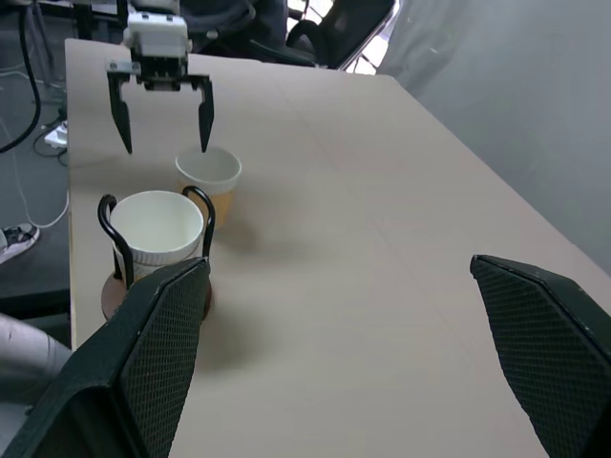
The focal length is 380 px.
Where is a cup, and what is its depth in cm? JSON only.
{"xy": [156, 226], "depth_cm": 32.8}
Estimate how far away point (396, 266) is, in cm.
50.8
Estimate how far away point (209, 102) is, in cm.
39.6
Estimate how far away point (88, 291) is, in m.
0.36
